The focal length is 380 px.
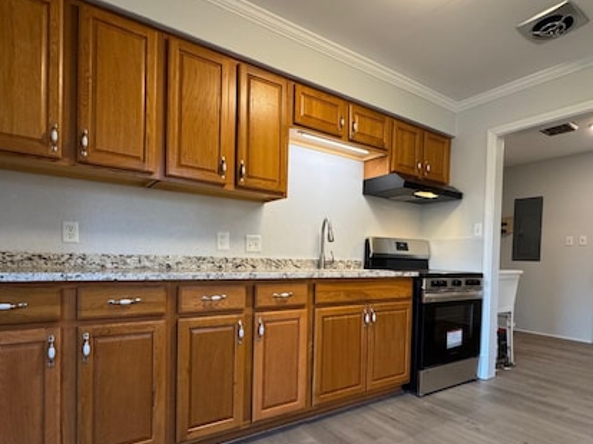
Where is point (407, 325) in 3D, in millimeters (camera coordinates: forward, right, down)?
(2623, 823, 771)

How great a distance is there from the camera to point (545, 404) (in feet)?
7.76

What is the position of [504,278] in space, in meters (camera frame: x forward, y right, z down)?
(3.30, 1.95, 0.54)

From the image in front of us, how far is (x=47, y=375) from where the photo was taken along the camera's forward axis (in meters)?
1.49

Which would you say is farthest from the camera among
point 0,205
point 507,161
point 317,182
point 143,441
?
point 507,161

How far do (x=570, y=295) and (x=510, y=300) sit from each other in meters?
1.94

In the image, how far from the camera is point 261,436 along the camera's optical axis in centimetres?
199

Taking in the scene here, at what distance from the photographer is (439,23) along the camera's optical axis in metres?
2.40

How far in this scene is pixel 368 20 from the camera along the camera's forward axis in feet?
7.98

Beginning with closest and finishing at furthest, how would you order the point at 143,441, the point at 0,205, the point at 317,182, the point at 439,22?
the point at 143,441 < the point at 0,205 < the point at 439,22 < the point at 317,182

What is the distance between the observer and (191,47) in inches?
87.0

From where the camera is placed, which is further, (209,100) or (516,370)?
(516,370)

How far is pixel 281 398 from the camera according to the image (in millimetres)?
2023

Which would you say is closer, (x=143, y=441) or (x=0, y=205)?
(x=143, y=441)

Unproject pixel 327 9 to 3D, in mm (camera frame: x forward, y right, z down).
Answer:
(2358, 197, -1215)

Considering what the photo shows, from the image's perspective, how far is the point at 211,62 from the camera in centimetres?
226

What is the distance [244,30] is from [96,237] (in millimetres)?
1432

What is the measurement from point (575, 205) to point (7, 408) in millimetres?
5790

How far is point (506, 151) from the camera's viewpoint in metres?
4.74

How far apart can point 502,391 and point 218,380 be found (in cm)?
220

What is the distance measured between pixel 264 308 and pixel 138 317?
2.04ft

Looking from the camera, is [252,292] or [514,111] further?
[514,111]

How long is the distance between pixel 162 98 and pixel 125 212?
2.15 feet
